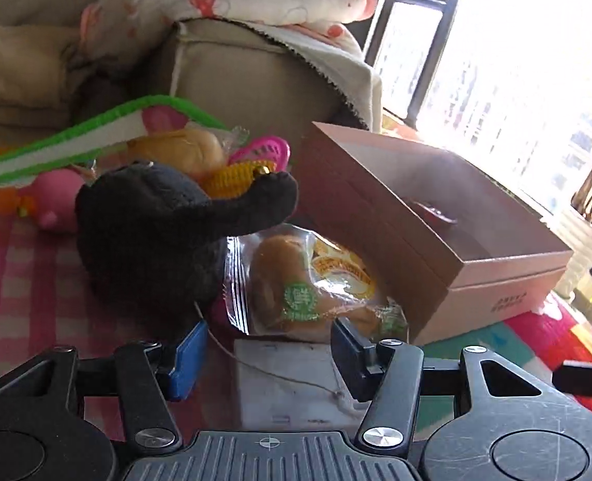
Guess how far point [244, 1] is from the lens. (in centimetres) A rough figure will do. Write numbers in words. -> Thirty-eight centimetres
checking depth order, point [209, 56] or point [34, 92] nearer the camera? -> Point [209, 56]
Tell me the distance from the camera to point [94, 46]. (in centimetres) A rough figure will do. Write numbers in words. -> Thirty-nine centimetres
